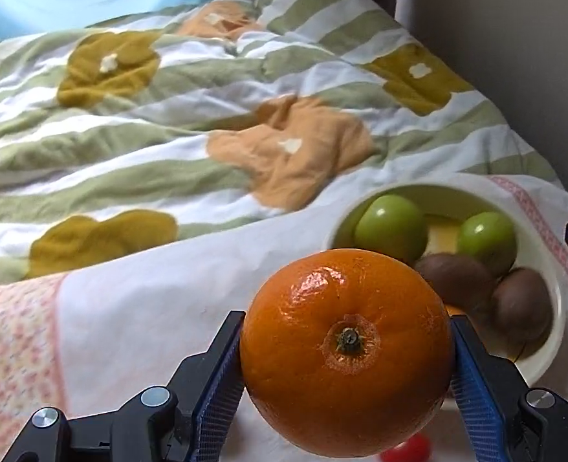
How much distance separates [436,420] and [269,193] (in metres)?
0.433

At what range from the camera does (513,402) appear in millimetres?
68

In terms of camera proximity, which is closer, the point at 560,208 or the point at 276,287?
the point at 276,287

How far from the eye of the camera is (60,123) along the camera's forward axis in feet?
2.253

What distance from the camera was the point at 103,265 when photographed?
334 millimetres

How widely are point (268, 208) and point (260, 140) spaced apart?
151mm

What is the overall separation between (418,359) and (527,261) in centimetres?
27.9

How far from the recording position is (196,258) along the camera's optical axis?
0.328 m

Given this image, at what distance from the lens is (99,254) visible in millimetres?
538

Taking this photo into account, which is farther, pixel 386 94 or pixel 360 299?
pixel 386 94

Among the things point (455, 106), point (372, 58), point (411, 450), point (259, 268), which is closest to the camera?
point (411, 450)

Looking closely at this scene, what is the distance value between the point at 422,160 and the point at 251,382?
62.1 centimetres

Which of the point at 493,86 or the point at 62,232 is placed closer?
the point at 62,232

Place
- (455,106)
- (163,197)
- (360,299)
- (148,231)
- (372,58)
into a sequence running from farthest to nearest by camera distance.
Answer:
(372,58) > (455,106) > (163,197) > (148,231) > (360,299)

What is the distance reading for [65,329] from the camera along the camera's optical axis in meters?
0.278

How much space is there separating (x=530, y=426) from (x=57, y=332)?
31.9 centimetres

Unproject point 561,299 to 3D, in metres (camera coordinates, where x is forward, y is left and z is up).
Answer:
(0.256, -0.217, -0.057)

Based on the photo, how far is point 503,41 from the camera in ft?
2.759

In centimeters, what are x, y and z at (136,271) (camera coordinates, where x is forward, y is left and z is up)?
(32.0, 12.6, -3.4)

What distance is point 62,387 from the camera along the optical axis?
0.250m

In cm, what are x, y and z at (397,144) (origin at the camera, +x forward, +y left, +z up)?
(67.3, -19.9, 15.4)

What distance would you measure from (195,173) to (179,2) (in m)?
0.944

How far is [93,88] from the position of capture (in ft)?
2.430
